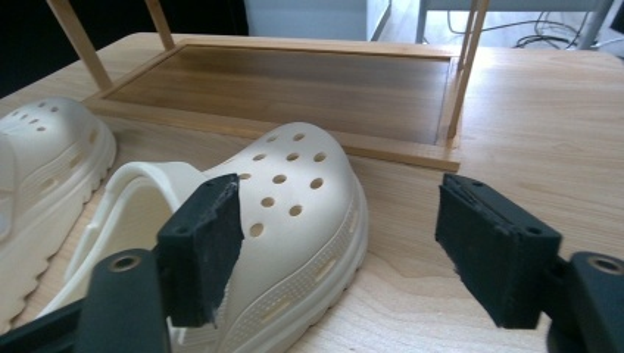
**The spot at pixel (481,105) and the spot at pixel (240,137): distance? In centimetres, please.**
25.5 cm

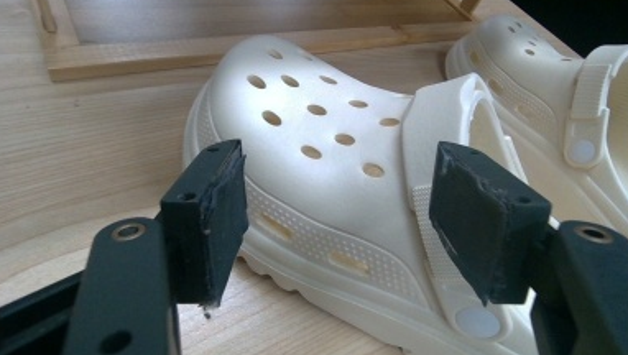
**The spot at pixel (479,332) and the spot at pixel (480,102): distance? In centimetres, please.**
9.9 cm

